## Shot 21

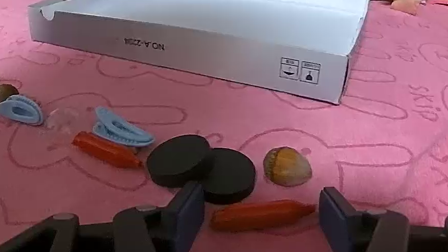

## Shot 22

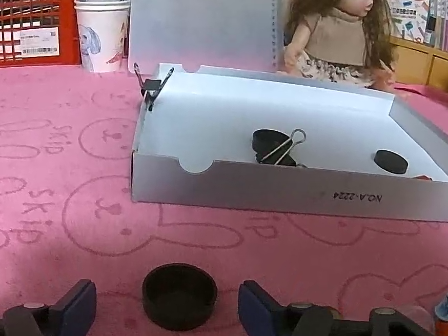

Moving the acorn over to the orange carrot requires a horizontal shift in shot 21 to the left.
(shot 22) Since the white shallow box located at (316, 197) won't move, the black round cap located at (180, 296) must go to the right in the image to meet it.
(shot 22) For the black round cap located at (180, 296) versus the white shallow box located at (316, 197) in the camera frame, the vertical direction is down.
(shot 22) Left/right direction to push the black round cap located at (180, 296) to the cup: left.
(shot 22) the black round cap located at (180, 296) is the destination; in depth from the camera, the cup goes closer
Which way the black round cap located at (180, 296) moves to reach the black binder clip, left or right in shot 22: right.
